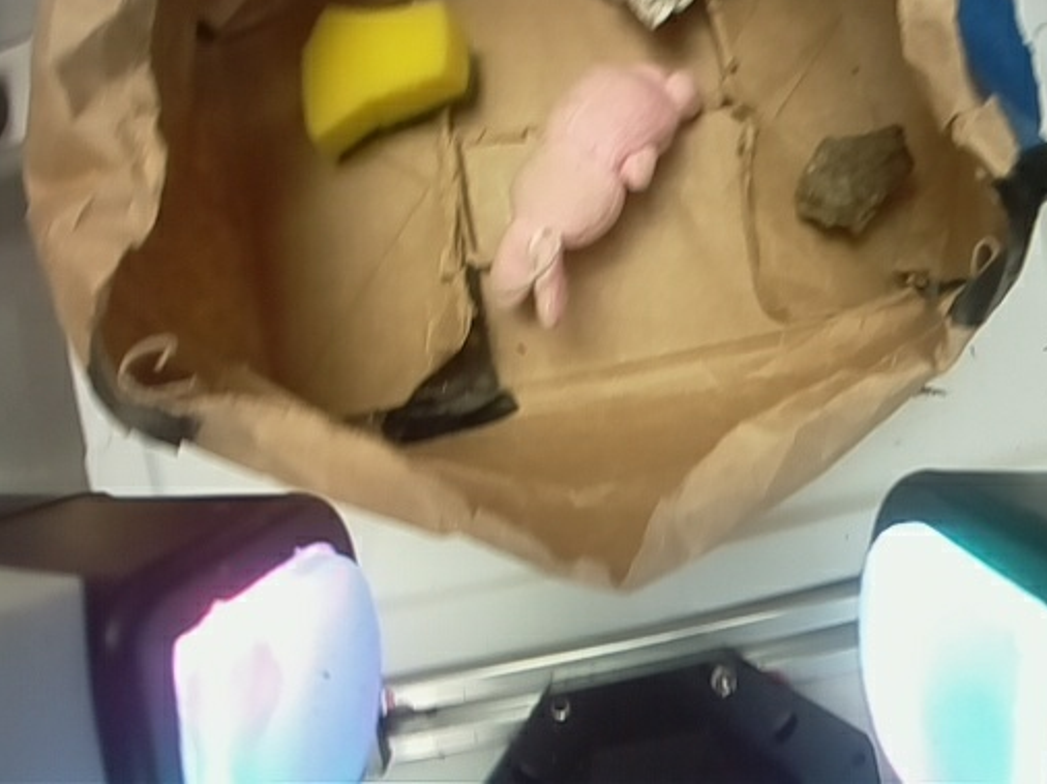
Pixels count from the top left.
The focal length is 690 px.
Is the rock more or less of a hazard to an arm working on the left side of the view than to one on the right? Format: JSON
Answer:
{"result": "less"}
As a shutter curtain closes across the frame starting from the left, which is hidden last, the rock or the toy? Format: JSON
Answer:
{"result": "the rock"}
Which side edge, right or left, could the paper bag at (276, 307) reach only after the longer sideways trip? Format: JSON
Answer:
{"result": "right"}
